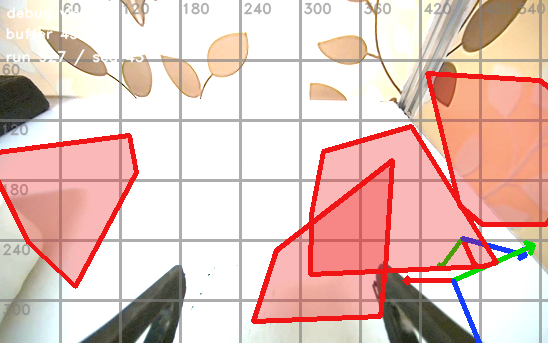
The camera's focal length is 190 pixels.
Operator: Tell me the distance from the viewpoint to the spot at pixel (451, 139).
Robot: 38cm
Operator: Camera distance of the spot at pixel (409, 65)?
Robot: 43cm
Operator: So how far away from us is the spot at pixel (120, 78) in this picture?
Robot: 46cm
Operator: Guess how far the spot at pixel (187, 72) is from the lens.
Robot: 45cm
